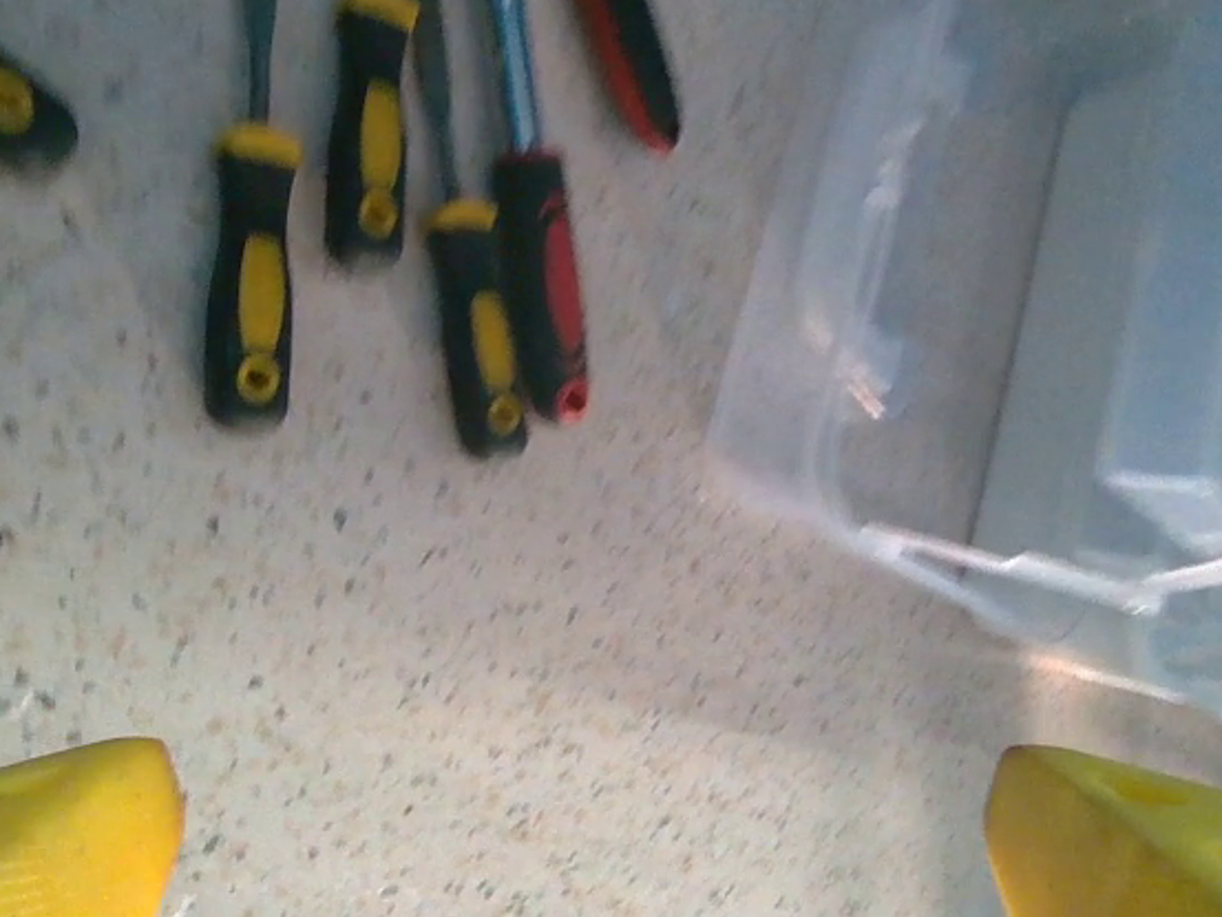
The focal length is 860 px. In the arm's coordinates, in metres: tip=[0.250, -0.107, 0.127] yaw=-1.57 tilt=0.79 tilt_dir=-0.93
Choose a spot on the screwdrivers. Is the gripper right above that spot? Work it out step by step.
Screwdrivers: pixel (365, 144)
Going straight down, the gripper lands at: (245, 618)
Gap right in the image ≈ 0.020 m
Gap up in the image ≈ 0.101 m
Image right, in the arm's axes = (cos(yaw), sin(yaw)) = (cos(-1.57), sin(-1.57)) = (0.001, -1.000)
Image up, in the arm's axes = (-sin(yaw), cos(yaw)) = (1.000, 0.001)
Move = gap right * image right + gap up * image up = 0.020 * (0.001, -1.000) + 0.101 * (1.000, 0.001) = (0.101, -0.020) m
Goal = tip + move = (0.250, -0.107) + (0.101, -0.020) = (0.351, -0.127) m
Distance to move = sqrt(0.101^2 + (-0.020)^2) = 0.103 m
Lined up (within 0.02 m)? 0.103 >= 0.02, so no
